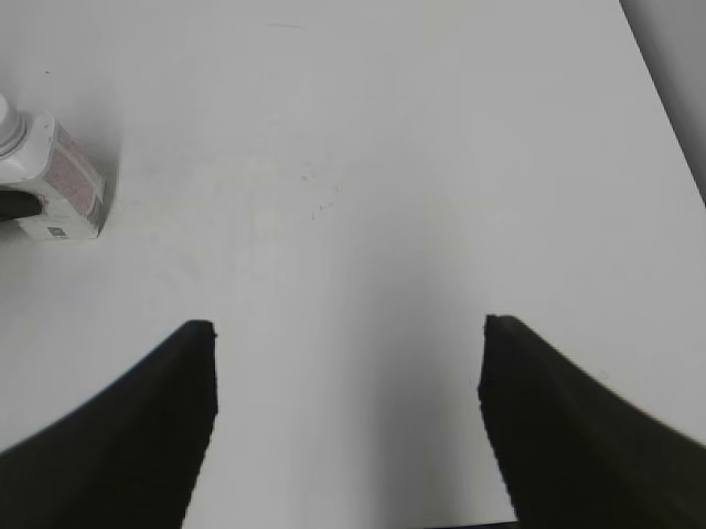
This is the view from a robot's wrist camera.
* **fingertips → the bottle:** 0.320 metres
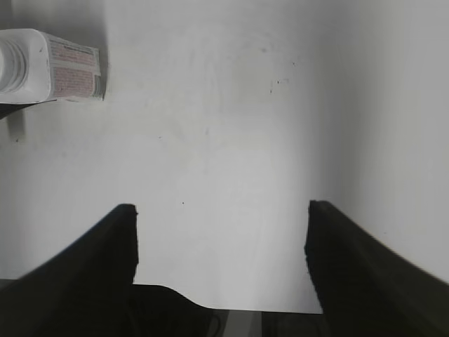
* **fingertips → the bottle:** 0.217 metres
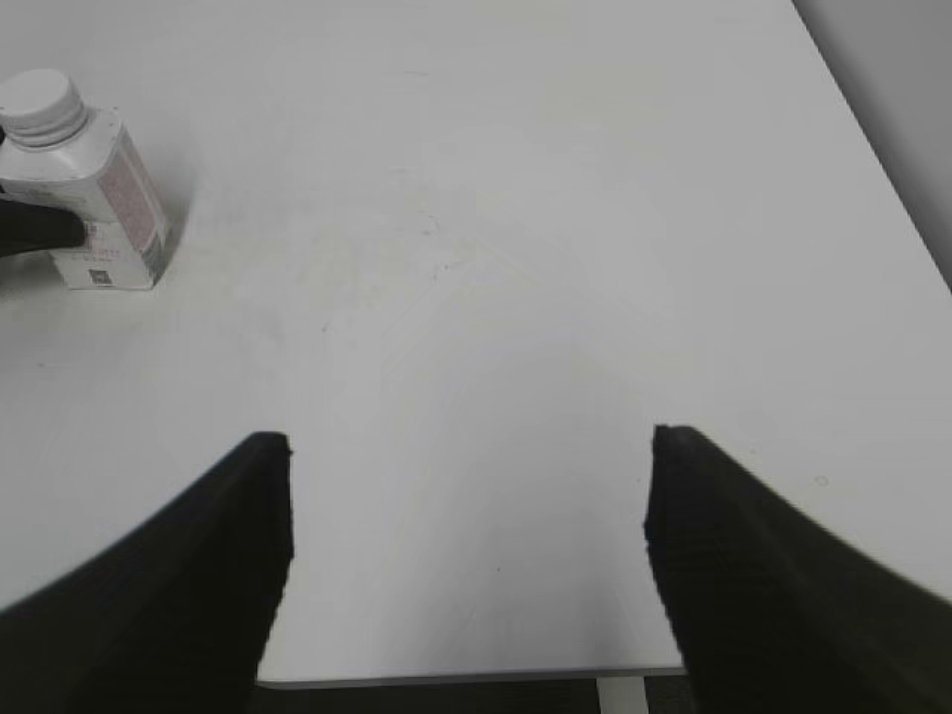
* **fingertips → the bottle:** 0.345 metres
